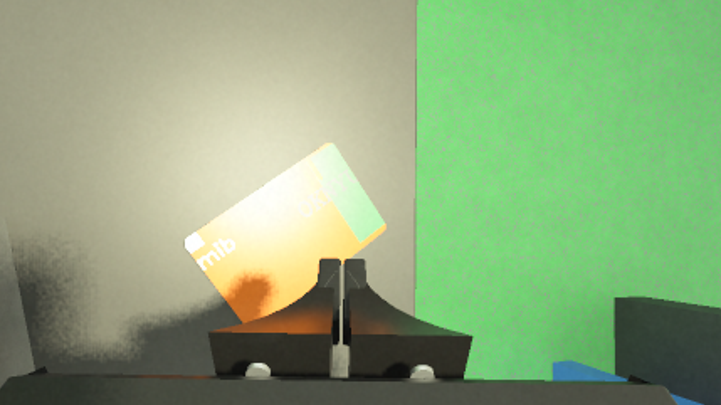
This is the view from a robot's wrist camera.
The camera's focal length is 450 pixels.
**Question:** What vertical offset, in the gripper frame, lies between the spot at <387, 101> and the gripper's approach axis?
**Answer:** up 1.7 centimetres

**Question:** What vertical offset, in the gripper frame, lies between the spot at <182, 288> and the gripper's approach axis?
(A) down 4.2 centimetres
(B) up 4.2 centimetres
**Answer:** (A)

**Question:** What vertical offset, in the gripper frame, lies between the spot at <128, 350> and the gripper's approach axis?
(A) up 5.9 centimetres
(B) down 5.9 centimetres
**Answer:** (B)

